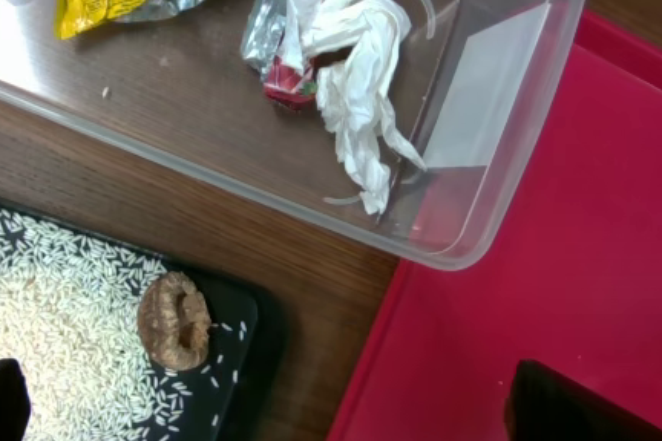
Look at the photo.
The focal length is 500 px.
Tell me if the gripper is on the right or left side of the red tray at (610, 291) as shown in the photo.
left
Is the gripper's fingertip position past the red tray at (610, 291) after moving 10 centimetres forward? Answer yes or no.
no
